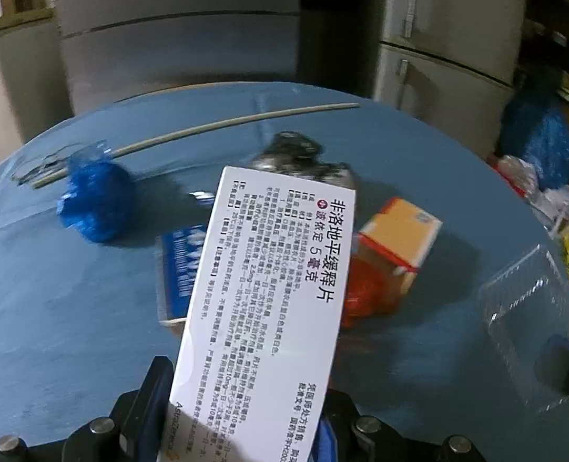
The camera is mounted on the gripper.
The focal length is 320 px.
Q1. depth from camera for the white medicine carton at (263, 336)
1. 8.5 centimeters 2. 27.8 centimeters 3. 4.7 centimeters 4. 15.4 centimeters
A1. 1

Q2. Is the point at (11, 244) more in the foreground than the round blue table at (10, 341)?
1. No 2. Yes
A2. 1

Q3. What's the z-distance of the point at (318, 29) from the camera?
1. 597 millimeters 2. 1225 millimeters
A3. 2

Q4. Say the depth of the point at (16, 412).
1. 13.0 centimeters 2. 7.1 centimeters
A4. 1

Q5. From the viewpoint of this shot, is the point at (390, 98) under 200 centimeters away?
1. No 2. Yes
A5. 2

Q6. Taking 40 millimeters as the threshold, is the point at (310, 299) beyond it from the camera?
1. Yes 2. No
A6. 1

